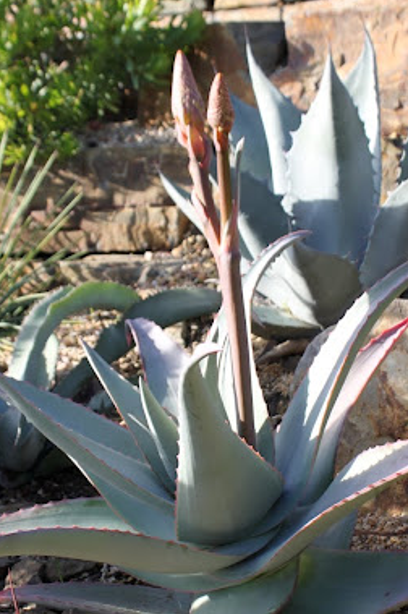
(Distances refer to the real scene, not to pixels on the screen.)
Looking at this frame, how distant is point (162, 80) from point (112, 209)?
2.10 feet

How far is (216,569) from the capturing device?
5.00ft

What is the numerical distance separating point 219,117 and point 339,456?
1188mm

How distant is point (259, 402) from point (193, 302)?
2.89ft

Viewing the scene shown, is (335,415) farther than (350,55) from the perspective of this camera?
No

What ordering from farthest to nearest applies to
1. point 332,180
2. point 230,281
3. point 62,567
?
point 332,180 > point 62,567 > point 230,281

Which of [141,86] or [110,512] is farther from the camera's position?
[141,86]

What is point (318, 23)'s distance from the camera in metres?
4.04

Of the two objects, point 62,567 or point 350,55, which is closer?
point 62,567

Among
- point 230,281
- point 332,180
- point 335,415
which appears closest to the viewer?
point 230,281

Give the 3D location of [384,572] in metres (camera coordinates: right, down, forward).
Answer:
(0.29, 0.43, 1.51)

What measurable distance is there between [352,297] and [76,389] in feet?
2.50

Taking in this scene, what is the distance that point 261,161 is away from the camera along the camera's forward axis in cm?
279

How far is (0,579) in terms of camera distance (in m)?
2.08

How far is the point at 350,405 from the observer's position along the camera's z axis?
1.58 meters

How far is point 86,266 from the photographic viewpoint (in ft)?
11.3

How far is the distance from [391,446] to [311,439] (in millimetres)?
166

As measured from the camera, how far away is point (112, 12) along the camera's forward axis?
3.94 metres

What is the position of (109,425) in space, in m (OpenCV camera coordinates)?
(-0.18, 0.23, 1.81)

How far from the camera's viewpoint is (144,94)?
4.07 metres

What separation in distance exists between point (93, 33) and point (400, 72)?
1.23 meters

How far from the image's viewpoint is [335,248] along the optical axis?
2.53 meters

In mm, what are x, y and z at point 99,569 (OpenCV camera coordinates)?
(-228, 572, 2047)
